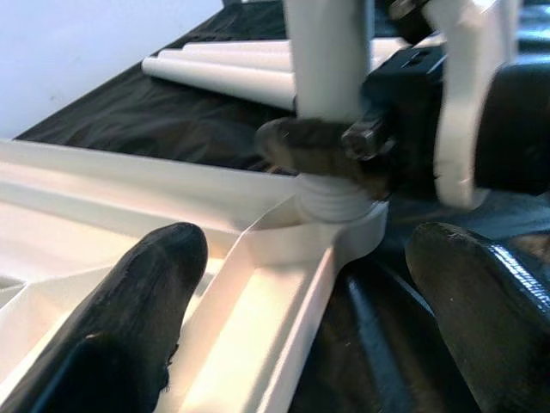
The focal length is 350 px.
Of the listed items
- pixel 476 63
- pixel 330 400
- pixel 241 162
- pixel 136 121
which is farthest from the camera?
pixel 136 121

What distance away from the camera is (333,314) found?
0.565ft

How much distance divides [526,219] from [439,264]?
5.35 inches

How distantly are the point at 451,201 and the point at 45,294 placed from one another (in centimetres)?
21.5

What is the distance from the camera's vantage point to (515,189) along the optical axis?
0.110 m

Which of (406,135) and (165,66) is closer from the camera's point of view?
(406,135)

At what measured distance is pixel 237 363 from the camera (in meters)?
0.159

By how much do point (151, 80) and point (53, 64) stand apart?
0.499 ft

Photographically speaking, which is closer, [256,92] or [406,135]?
[406,135]

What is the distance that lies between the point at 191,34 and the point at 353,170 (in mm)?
589

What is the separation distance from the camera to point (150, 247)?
0.250 ft

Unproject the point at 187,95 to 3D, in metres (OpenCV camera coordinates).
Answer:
(-0.102, -0.123, 0.389)

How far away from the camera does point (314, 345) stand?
164mm

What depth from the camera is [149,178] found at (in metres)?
0.265

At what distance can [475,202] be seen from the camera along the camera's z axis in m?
0.119

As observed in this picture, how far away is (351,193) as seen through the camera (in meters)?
0.169

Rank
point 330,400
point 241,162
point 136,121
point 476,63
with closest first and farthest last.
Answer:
point 476,63 < point 330,400 < point 241,162 < point 136,121

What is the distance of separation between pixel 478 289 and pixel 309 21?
0.370ft

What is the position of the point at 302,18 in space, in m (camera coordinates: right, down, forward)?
(0.009, -0.073, 0.136)

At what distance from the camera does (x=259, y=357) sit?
15.8cm

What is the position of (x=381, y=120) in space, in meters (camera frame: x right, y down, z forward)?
(0.035, -0.030, 0.120)

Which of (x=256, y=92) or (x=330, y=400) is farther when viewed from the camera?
(x=256, y=92)
